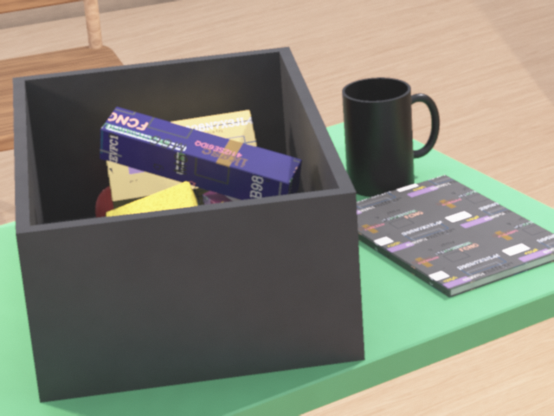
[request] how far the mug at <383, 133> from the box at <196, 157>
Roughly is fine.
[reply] 0.3m
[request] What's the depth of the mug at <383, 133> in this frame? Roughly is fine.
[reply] 1.9m
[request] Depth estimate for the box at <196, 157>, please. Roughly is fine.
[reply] 1.7m
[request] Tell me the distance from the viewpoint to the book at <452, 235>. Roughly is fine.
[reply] 1.8m
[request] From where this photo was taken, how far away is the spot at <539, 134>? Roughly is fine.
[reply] 4.2m
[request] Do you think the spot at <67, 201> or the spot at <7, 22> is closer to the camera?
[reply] The spot at <67, 201>
